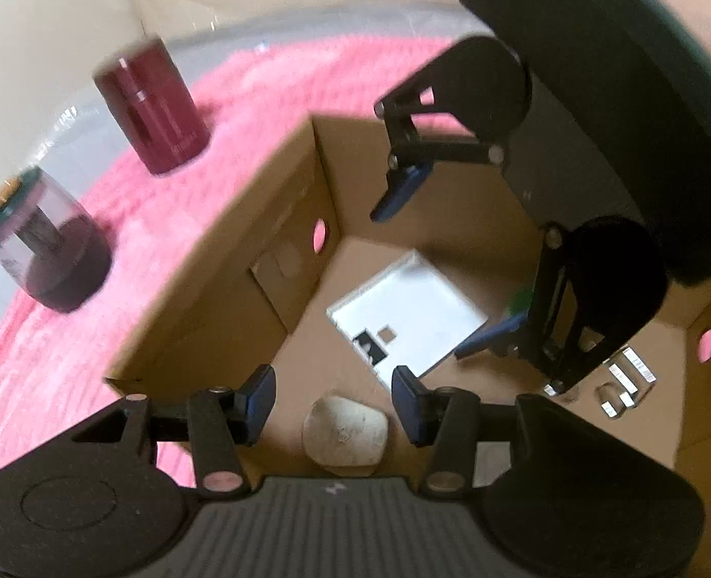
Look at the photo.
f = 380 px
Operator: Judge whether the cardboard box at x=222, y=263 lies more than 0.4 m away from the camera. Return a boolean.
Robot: False
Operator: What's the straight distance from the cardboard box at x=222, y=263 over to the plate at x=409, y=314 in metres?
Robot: Around 0.143 m.
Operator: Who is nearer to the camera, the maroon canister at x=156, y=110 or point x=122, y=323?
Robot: Point x=122, y=323.
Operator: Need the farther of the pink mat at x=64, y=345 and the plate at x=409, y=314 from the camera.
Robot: The pink mat.
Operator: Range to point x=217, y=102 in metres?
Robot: Around 0.557 m.
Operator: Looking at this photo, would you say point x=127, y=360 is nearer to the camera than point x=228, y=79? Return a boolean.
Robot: True
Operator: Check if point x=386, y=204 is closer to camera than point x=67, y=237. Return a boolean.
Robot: True
